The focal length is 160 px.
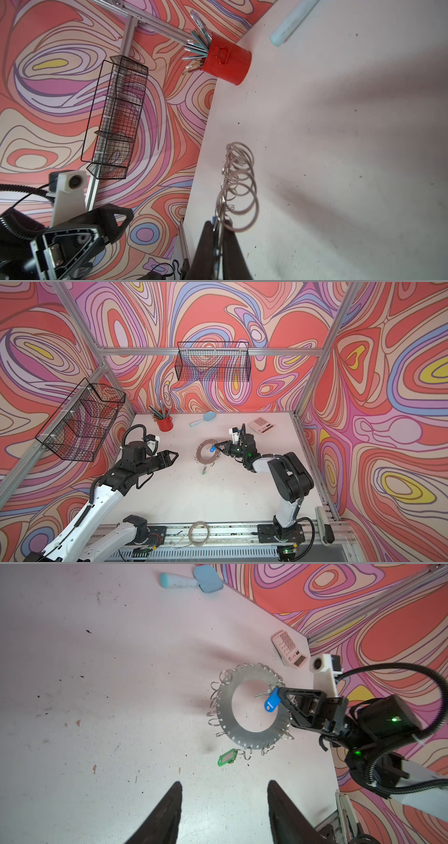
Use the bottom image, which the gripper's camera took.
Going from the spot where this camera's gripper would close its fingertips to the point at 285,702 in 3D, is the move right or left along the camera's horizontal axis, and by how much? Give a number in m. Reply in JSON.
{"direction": "right", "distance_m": 0.107}

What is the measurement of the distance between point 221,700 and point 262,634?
1.272 feet

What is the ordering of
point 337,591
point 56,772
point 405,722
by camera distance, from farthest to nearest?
point 337,591 → point 405,722 → point 56,772

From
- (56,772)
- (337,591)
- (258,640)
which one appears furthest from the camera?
(337,591)

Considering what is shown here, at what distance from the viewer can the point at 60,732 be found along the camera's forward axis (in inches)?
8.11

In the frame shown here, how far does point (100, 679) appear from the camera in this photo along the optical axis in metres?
0.245

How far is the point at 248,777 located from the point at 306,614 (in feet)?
2.239

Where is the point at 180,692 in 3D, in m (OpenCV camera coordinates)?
(-0.091, -0.019, 0.319)

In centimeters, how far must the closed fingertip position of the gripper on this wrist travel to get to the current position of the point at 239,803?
29.8

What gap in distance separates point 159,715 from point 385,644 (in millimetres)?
846

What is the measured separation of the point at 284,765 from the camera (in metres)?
0.462

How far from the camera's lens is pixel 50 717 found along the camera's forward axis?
204mm

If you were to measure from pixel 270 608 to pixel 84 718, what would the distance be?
0.685 m

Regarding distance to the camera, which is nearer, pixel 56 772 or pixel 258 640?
pixel 56 772

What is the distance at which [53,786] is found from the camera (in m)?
0.192

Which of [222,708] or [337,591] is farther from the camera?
[337,591]

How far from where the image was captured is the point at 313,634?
0.808 m

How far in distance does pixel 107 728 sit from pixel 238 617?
0.441 m

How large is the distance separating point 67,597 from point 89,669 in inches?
4.48

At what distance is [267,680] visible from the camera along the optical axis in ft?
0.966

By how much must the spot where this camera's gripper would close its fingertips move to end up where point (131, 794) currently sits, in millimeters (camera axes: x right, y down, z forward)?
(-140, 80, 142)

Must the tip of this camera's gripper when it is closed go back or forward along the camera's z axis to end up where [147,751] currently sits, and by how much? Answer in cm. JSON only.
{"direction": "forward", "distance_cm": 16.7}

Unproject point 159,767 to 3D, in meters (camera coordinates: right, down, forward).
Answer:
(-0.112, 0.105, 0.266)

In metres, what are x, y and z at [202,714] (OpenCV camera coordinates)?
(-0.048, 0.025, 0.339)

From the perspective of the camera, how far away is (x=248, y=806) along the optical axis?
35.4cm

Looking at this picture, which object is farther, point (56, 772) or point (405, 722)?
point (405, 722)

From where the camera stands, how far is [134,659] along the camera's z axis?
0.282m
